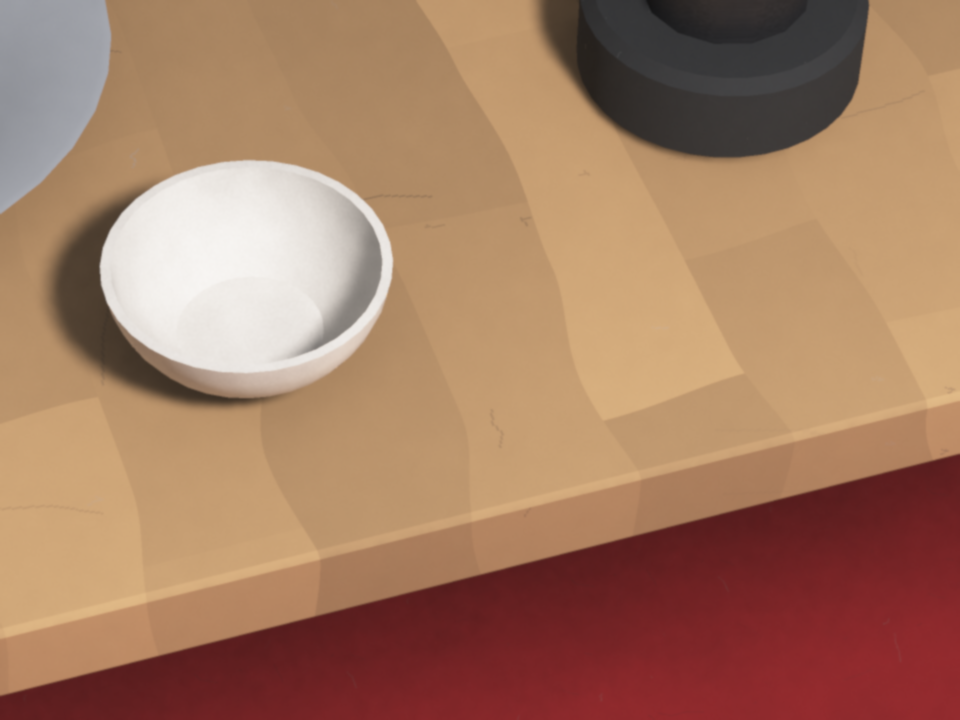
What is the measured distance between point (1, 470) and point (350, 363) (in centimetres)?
11.0

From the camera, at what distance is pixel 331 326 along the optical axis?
0.980 metres

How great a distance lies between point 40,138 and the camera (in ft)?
3.346

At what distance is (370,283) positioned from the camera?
0.972 meters

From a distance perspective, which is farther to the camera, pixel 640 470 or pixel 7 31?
pixel 7 31

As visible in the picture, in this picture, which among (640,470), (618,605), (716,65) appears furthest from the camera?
(618,605)

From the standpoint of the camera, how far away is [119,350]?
98.0 cm

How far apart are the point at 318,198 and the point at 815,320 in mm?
157

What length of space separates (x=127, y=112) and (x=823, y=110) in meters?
0.224

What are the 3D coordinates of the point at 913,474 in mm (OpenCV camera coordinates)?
(241, 64, 1800)

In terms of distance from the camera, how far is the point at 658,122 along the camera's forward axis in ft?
3.381

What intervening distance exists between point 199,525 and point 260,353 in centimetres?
6.5

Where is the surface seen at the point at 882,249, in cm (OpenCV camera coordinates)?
(12.6, -3.5, 101.4)

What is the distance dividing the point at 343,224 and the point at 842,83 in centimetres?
17.2

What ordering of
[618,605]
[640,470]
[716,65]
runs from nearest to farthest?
[640,470]
[716,65]
[618,605]

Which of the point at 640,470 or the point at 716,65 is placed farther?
the point at 716,65

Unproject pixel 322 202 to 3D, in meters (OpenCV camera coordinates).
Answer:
(-0.048, -0.048, 0.986)

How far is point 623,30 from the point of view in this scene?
1.028 m

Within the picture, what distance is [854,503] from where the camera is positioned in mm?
1785

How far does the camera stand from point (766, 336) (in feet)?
3.244

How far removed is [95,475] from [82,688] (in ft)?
2.506

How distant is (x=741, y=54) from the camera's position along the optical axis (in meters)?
1.021

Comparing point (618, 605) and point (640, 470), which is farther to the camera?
point (618, 605)
